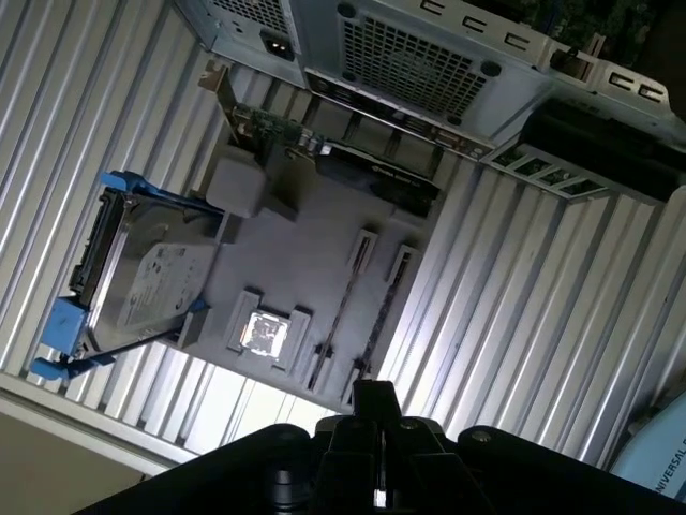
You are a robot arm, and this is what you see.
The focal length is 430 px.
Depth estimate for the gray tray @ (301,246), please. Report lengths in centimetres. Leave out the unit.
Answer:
36.9
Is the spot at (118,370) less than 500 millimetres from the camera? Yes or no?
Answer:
Yes.
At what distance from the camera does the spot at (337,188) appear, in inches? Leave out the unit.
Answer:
14.5
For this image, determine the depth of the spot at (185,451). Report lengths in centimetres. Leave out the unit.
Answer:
38.7
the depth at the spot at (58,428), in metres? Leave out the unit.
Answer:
0.387
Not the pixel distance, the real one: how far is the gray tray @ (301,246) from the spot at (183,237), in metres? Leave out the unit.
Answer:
0.104
